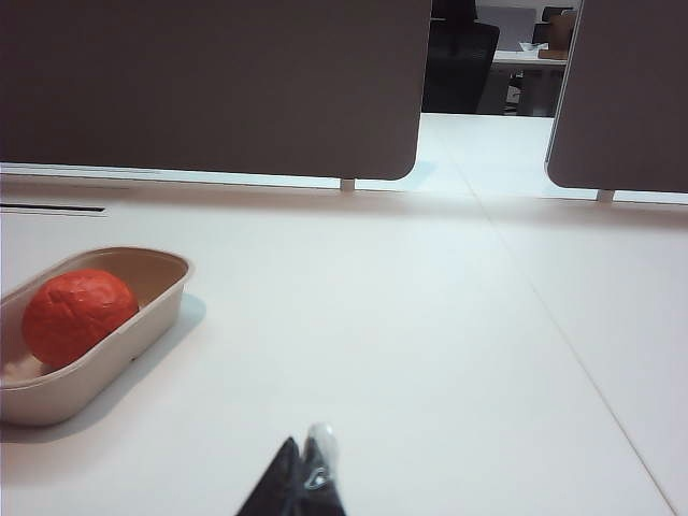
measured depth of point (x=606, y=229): 658 mm
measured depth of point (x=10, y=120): 720 mm
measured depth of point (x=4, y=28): 652 mm
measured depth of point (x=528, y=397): 357 mm
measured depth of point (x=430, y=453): 308 mm
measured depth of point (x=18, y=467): 286 mm
